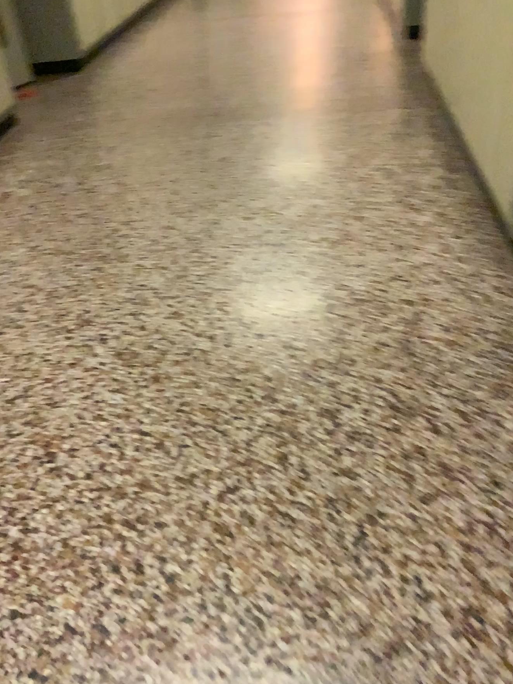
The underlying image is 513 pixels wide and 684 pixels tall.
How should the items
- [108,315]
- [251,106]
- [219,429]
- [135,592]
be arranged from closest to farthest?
[135,592] < [219,429] < [108,315] < [251,106]

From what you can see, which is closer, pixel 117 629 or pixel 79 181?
pixel 117 629

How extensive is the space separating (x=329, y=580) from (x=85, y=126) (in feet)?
11.4

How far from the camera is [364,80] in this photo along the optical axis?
427cm

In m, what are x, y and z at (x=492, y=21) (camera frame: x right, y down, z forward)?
(0.88, -1.20, 2.30)

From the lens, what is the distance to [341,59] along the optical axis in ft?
15.6

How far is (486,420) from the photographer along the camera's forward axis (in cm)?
163

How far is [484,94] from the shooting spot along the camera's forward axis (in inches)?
95.2

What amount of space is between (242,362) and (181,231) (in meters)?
0.95

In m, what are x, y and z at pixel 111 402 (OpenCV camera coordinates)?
(-0.43, 0.18, 1.82)

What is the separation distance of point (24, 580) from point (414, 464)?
37.1 inches

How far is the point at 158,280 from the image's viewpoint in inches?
91.9

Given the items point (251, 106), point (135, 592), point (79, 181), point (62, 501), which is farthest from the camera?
point (251, 106)

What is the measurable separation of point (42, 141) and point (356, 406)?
2.99 meters

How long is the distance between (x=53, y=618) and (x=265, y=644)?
447 millimetres

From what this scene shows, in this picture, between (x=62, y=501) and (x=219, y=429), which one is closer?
(x=62, y=501)

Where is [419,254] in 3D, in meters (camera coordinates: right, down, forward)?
(0.61, -0.33, 2.33)

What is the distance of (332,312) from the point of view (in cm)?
208

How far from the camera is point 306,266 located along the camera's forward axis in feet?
7.68

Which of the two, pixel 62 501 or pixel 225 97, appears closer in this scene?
pixel 62 501

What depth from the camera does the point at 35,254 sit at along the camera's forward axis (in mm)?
2596

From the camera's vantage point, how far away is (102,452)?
166 centimetres

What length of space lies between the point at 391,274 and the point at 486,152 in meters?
0.65
